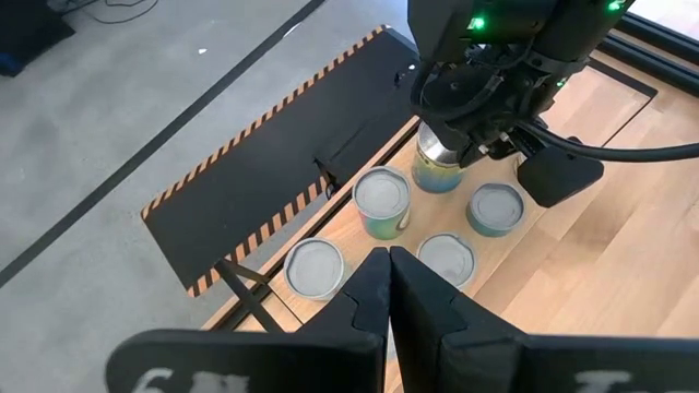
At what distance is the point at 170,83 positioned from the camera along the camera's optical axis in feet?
6.16

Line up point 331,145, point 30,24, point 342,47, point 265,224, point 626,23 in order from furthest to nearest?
point 30,24
point 342,47
point 265,224
point 331,145
point 626,23

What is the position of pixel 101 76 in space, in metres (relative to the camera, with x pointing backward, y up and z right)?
(-1.977, 0.696, -1.424)

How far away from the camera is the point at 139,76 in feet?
6.33

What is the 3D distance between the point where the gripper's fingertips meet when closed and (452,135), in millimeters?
202

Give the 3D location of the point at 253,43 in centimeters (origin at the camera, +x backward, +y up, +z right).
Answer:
(-190.4, 85.0, -53.5)

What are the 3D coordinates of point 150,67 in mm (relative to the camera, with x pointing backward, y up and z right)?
(-1947, 739, -1126)

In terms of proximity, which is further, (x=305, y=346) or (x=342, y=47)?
(x=342, y=47)

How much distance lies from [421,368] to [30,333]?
198.8 centimetres

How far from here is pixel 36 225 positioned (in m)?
1.65

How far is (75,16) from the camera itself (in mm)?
2211

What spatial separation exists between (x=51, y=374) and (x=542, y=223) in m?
1.80

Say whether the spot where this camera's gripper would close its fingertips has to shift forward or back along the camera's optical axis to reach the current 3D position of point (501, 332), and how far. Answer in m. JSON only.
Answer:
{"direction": "back", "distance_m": 0.052}

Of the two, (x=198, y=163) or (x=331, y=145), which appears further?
(x=198, y=163)

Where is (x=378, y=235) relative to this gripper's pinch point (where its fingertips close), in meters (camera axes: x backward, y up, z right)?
(-0.331, -0.025, 0.022)

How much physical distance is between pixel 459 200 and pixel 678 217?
290mm

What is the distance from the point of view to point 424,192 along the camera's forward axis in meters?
0.48

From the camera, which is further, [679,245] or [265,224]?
[265,224]

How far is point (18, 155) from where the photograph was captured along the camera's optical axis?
1.84 meters

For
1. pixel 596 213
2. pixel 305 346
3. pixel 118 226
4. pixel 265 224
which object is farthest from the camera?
pixel 118 226

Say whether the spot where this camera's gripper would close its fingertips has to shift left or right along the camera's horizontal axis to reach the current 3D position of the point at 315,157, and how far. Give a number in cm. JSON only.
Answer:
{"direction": "left", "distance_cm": 11.8}

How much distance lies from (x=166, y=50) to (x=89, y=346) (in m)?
1.54

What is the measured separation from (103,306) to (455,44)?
172.7 centimetres

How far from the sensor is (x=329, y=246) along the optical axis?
385mm

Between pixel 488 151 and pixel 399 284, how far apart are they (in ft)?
0.85

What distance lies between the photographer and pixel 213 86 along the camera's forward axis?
1823 mm

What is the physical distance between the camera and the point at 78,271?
4.994 ft
